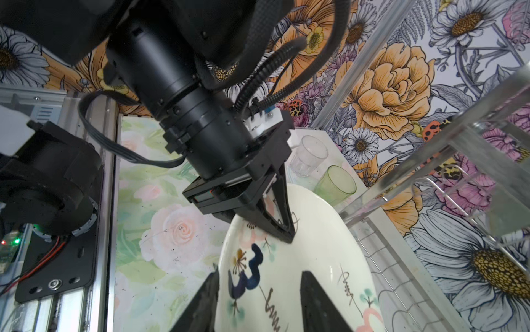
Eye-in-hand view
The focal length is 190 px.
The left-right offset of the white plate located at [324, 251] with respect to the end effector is 7.7 cm right.
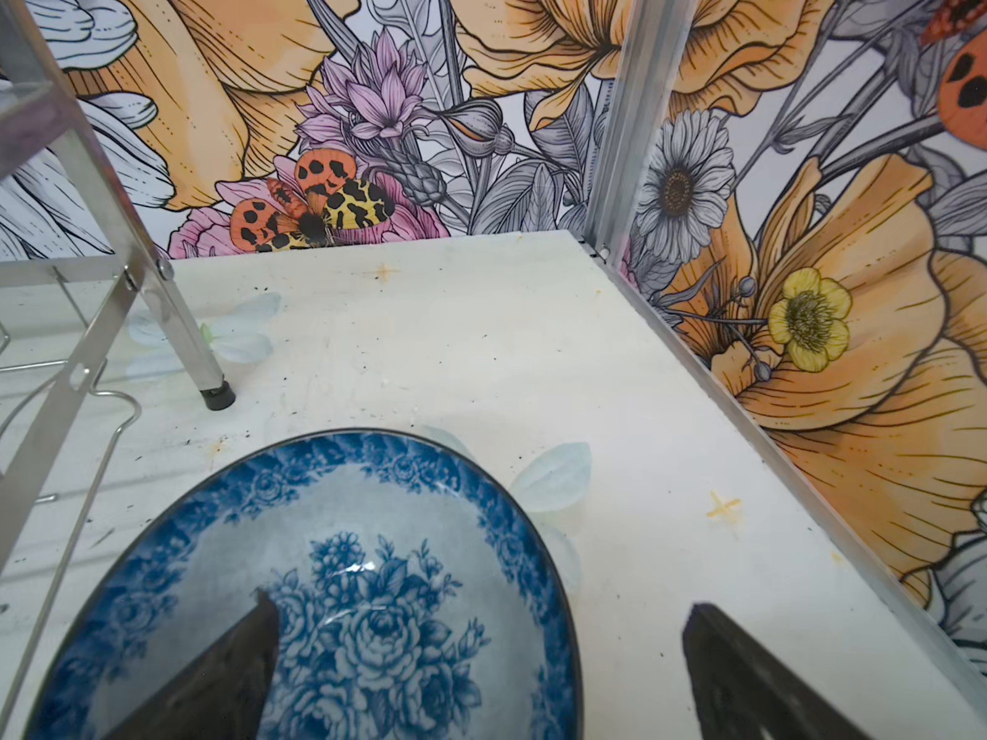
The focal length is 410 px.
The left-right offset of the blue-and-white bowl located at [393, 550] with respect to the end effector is 3.0 cm left.
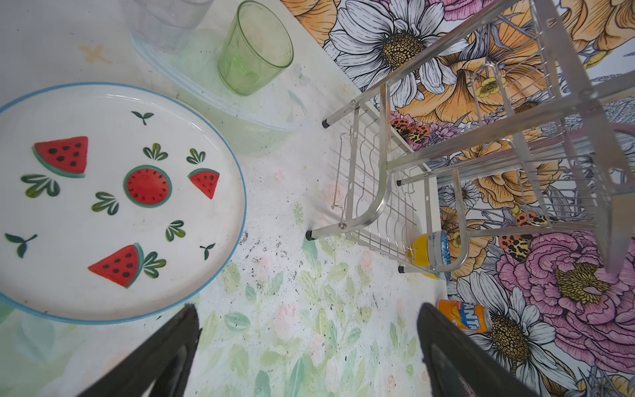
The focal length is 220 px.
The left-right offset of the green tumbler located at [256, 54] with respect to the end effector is 5.9 cm left.
